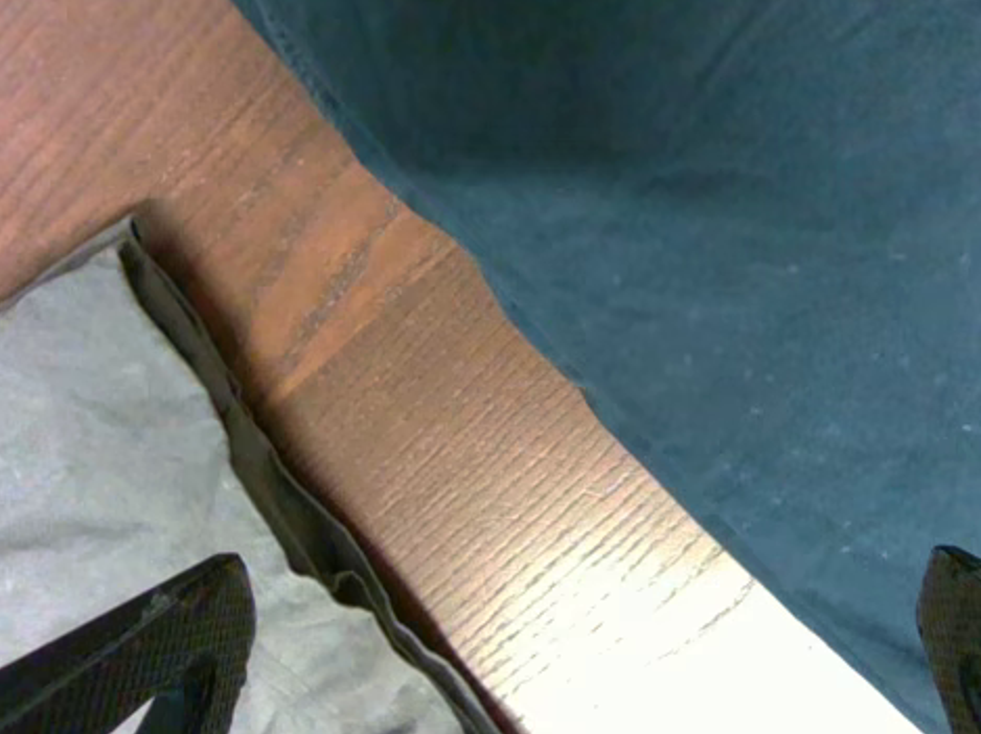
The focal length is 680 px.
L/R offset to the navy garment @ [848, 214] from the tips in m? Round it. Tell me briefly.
0.09 meters right or so.

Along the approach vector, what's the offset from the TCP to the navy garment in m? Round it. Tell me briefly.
0.15 meters or so.

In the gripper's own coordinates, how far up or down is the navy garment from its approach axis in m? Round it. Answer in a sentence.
Move 0.02 meters up.

